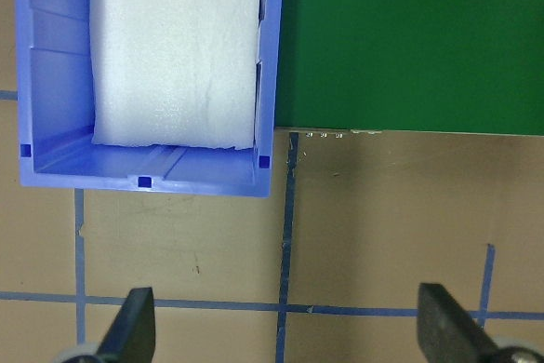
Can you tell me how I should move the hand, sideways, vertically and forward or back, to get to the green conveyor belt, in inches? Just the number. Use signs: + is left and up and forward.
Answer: [-4.6, +4.6, +9.9]
